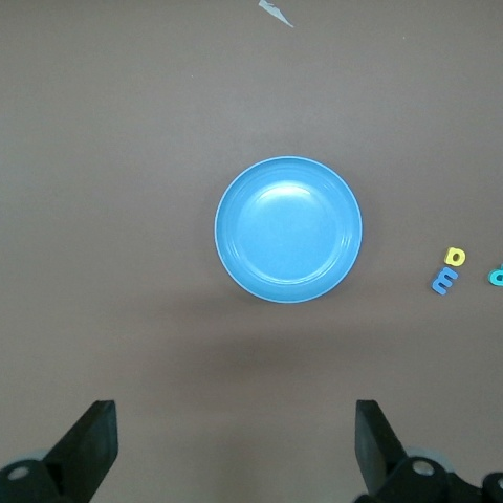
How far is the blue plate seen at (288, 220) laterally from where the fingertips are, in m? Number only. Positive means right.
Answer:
0.045
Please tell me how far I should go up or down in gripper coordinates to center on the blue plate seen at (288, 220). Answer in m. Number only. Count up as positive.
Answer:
0.076
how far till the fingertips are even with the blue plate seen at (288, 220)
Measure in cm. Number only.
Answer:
40.4
